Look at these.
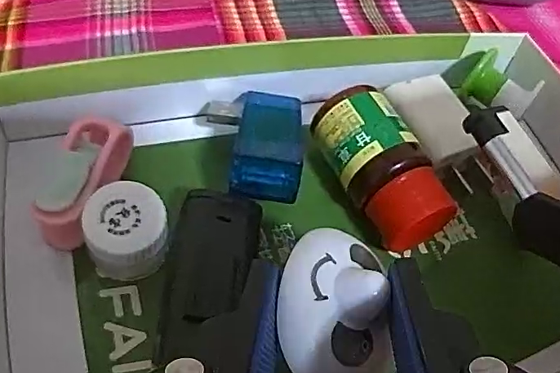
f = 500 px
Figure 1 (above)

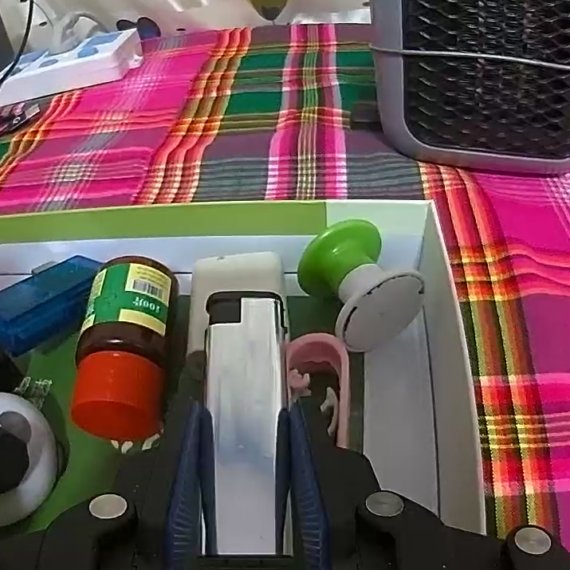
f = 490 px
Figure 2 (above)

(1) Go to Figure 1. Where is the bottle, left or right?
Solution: right
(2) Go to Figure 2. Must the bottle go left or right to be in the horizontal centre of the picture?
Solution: right
